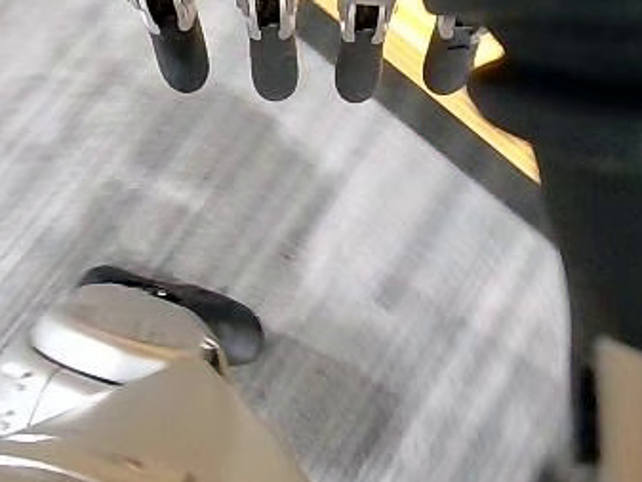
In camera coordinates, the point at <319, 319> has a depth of 0.594 meters.
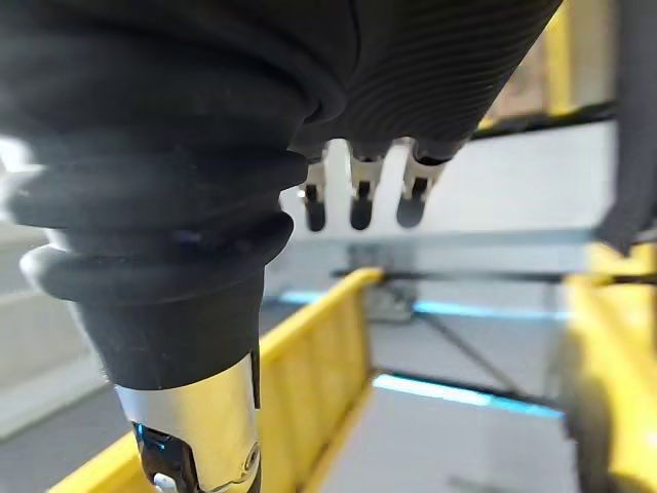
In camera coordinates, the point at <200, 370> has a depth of 0.072 meters.
